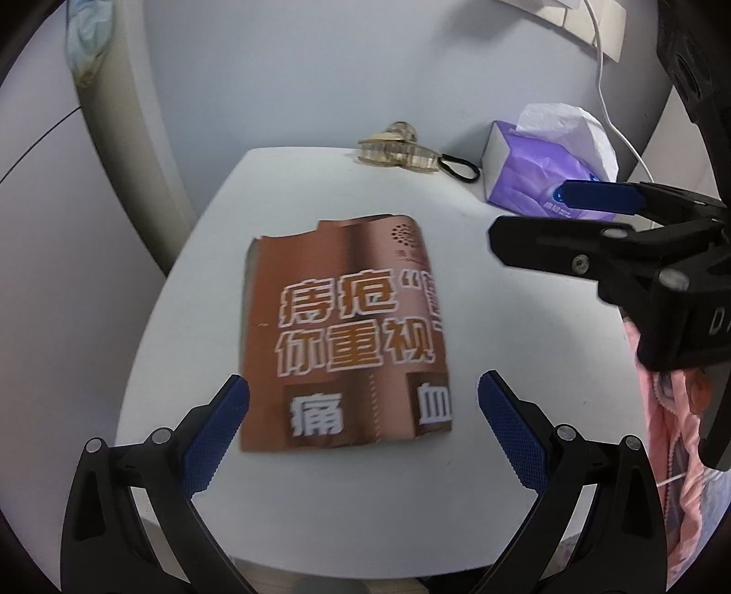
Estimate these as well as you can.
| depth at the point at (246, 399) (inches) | 4.0 |
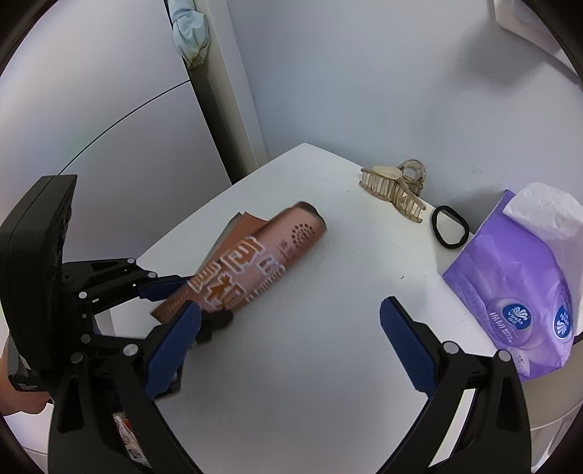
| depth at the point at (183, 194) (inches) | 14.8 |
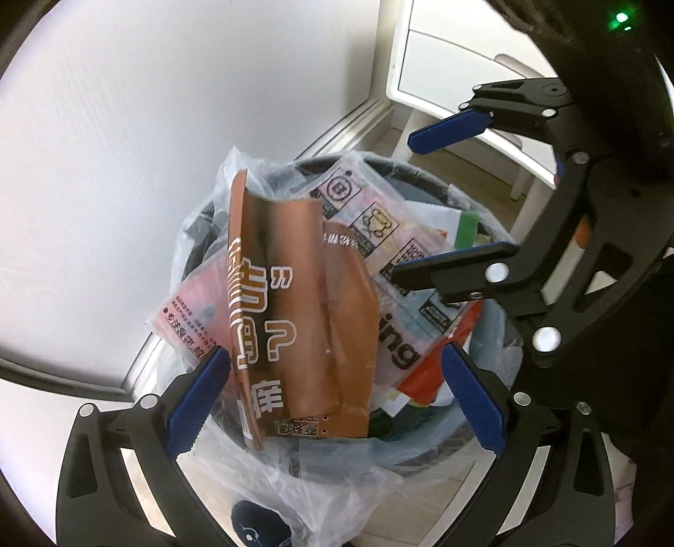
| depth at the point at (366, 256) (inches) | 6.0 |
